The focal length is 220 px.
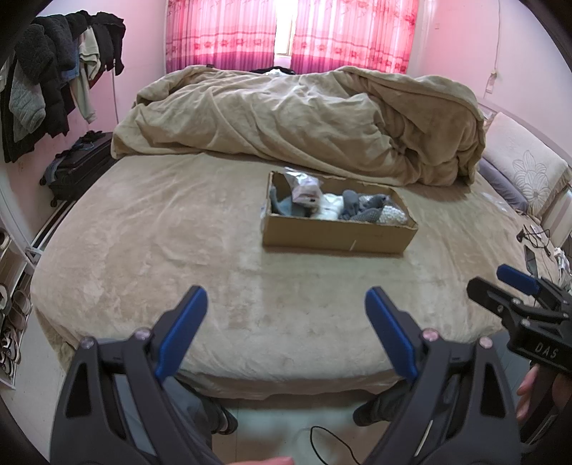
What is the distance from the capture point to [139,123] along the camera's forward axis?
1.719 feet

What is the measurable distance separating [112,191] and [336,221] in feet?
1.669

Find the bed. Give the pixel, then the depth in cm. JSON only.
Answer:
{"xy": [150, 258], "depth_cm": 30.2}

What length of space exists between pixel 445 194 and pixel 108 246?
36.69 inches

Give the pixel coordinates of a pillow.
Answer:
(526, 168)

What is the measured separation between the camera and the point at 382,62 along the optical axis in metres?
2.001

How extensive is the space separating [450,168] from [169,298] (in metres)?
0.863

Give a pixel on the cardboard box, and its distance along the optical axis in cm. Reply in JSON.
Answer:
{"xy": [336, 236], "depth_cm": 32.7}

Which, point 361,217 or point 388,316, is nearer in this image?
point 388,316

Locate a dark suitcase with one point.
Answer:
[75, 168]

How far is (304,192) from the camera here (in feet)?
1.066

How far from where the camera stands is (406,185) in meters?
0.584

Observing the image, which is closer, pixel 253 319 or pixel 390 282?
pixel 253 319

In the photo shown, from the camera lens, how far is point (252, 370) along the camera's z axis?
230 millimetres

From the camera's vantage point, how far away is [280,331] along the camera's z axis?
0.258m

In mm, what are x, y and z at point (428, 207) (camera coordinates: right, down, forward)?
(399, -67, 512)

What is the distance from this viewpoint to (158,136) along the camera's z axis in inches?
21.25

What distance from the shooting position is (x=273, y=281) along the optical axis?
30.5 cm

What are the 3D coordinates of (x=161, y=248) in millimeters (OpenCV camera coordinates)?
(-200, 28, 317)

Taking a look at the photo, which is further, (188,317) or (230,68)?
(230,68)

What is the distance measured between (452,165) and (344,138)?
456 millimetres
